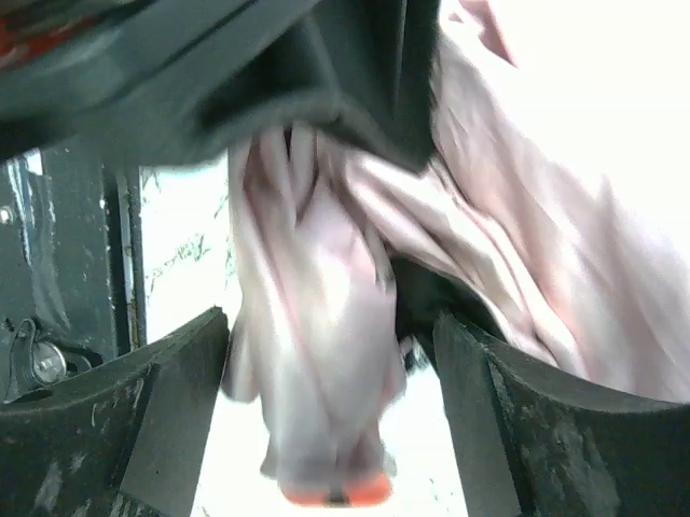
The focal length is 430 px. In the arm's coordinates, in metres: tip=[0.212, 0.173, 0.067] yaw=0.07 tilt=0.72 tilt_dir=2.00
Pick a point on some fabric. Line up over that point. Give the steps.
Fabric: pixel (559, 220)
Going straight down, the gripper lands at: (330, 316)
Gap right in the image ≈ 0.072 m
Gap up in the image ≈ 0.035 m
Image right, in the arm's axes = (cos(yaw), sin(yaw)) = (cos(0.07), sin(0.07)) = (0.998, 0.070)
Image up, in the arm's axes = (-sin(yaw), cos(yaw)) = (-0.070, 0.998)
Move = gap right × image right + gap up × image up = 0.072 × (0.998, 0.070) + 0.035 × (-0.070, 0.998) = (0.069, 0.040) m
Target = tip + move = (0.212, 0.173) + (0.069, 0.040) = (0.281, 0.213) m
Length of the move = √(0.069² + 0.040²) = 0.080 m
Lined up already (within 0.02 m)? 0.080 ≥ 0.02, so no
